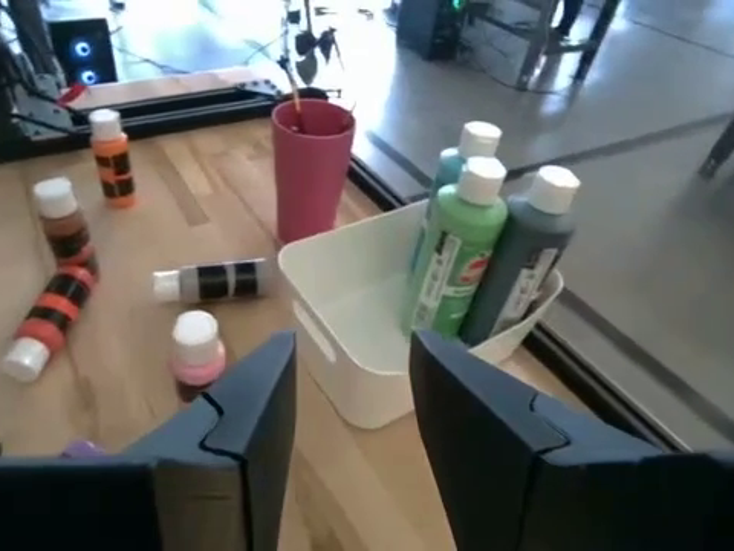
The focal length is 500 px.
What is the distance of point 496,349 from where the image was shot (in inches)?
15.65

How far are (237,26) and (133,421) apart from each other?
363.4 cm

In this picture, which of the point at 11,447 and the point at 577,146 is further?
the point at 577,146

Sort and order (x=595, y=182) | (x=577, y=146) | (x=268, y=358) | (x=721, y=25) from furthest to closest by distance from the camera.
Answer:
(x=721, y=25) → (x=577, y=146) → (x=595, y=182) → (x=268, y=358)

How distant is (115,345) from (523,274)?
320mm

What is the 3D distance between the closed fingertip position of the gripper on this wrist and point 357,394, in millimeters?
233

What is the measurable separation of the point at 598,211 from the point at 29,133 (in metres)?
2.231

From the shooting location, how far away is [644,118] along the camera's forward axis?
3.088 metres

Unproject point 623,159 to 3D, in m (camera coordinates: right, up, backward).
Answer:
(1.298, 0.591, -2.662)

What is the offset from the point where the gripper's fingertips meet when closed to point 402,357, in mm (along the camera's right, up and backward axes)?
(29, -50, -310)

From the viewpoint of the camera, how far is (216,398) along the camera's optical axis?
7.2 centimetres

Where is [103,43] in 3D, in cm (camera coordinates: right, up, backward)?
(-110.9, 97.6, -196.7)

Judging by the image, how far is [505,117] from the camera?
2885 millimetres

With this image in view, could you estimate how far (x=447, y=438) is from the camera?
0.091m

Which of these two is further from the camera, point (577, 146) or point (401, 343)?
point (577, 146)

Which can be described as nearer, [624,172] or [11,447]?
[11,447]

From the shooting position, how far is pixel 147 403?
1.155ft

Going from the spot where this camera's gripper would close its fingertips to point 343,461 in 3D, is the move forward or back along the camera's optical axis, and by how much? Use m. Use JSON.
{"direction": "forward", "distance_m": 0.237}

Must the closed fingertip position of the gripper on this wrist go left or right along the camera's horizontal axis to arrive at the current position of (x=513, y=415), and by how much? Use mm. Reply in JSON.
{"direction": "right", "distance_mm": 21}

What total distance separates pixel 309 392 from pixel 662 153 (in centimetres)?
296.4

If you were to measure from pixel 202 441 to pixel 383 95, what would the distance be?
3050 millimetres

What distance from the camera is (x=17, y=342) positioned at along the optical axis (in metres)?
0.338

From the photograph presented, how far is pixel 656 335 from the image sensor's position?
1.743 m

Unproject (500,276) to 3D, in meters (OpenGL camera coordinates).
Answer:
(0.097, 0.000, -0.379)

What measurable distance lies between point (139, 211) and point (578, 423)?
52.4 cm

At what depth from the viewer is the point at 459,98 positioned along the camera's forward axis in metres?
3.011

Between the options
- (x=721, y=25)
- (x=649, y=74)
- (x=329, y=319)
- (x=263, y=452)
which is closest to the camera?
(x=263, y=452)
